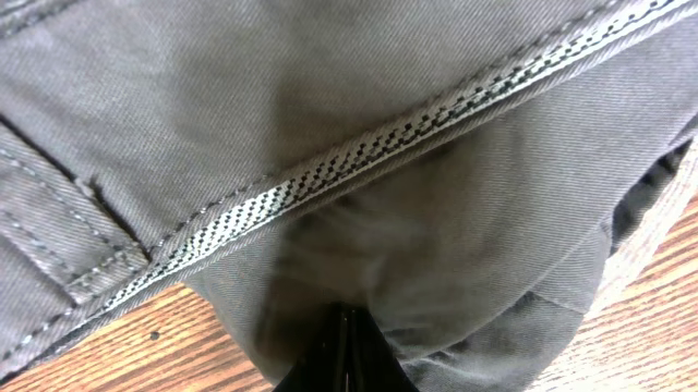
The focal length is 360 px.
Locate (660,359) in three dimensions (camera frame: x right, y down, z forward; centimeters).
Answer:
(9.0, 4.7, 10.2)

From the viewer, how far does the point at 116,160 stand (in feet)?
0.24

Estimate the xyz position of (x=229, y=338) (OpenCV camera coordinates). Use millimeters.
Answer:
(-36, 42, 105)

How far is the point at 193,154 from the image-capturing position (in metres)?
0.07

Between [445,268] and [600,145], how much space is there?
4.5 centimetres

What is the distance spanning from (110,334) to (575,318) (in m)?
0.13

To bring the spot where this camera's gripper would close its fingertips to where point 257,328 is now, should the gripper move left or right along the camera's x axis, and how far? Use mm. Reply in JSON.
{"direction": "left", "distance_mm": 24}

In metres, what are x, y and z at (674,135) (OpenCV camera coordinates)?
(0.073, -0.014, 0.079)

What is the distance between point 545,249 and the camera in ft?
0.28

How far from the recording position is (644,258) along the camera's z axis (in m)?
0.09

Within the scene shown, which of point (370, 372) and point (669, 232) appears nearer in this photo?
point (370, 372)

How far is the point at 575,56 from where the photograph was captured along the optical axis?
6.7cm

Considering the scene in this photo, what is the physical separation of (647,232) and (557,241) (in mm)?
28

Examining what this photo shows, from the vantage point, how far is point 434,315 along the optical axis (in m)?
0.09

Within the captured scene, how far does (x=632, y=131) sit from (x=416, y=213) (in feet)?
0.17

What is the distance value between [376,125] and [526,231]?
1.77 inches

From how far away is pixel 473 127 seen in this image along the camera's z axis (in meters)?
0.07

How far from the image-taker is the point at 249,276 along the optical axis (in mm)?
91

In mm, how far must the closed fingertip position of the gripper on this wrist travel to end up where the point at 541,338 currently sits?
53

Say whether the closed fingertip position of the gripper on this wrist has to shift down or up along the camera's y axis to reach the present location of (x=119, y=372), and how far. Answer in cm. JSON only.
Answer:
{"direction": "down", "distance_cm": 2.1}

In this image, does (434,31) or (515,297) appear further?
(515,297)

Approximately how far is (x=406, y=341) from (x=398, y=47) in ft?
0.24

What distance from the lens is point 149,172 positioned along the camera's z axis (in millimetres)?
73

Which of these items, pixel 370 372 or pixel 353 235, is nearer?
pixel 370 372

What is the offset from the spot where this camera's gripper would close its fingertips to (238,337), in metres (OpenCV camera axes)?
(-0.030, 0.005, 0.001)
